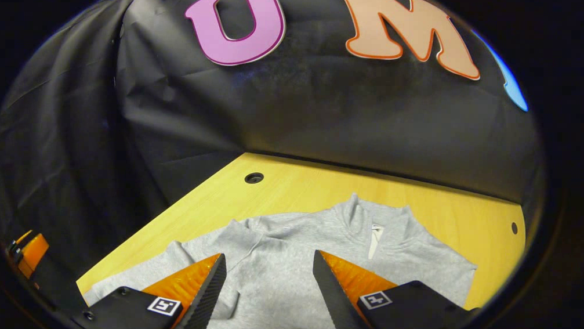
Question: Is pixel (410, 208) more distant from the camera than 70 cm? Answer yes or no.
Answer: no

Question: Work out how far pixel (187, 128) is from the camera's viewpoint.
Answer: 54.8 cm

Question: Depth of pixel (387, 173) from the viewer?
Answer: 48.7 cm

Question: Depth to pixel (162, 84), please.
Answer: 44.8 cm

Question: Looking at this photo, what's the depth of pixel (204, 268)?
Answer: 10.0 cm

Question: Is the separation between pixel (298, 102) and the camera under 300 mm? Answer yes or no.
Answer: no

